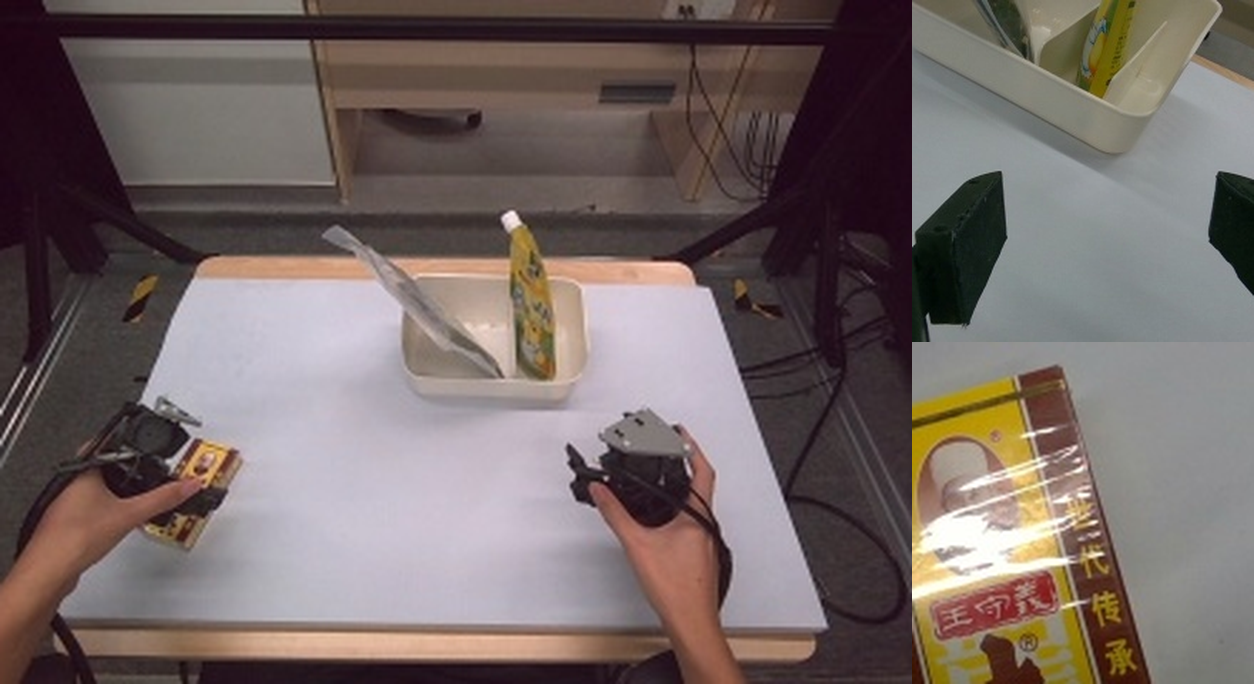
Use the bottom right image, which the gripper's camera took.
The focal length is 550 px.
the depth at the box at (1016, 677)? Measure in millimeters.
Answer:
113 mm
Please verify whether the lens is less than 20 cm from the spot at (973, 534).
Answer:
yes
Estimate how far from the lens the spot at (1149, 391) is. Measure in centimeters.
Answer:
15.6 cm
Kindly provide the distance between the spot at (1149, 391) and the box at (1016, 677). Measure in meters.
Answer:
0.086 m
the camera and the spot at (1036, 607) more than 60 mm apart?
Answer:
yes
